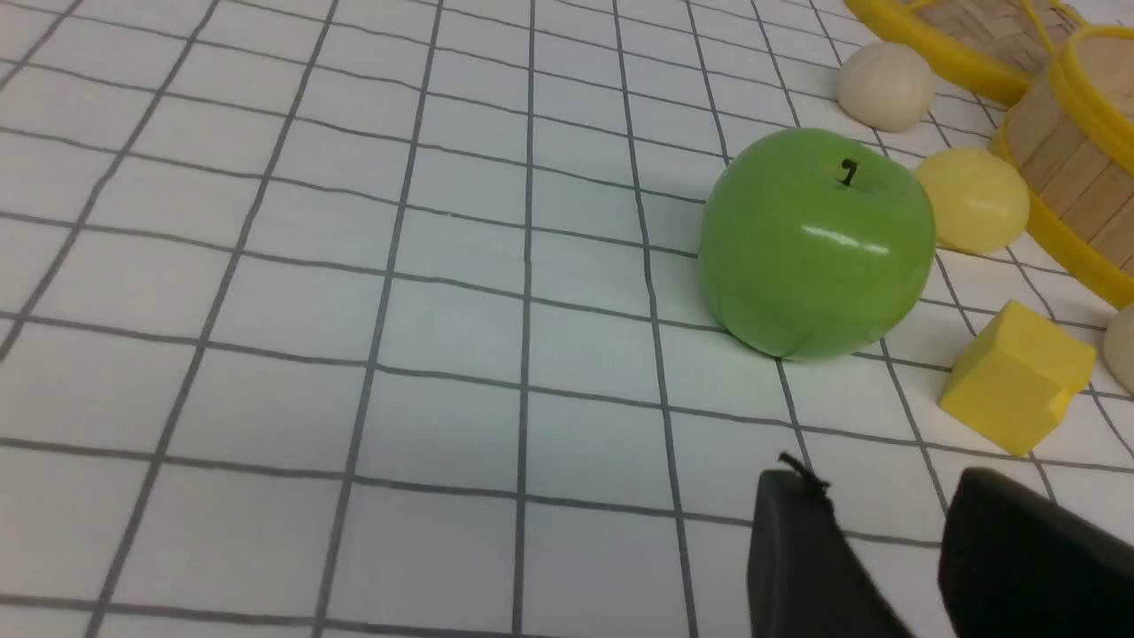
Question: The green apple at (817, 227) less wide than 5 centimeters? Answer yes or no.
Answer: No.

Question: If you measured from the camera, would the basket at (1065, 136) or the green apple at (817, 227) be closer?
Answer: green apple

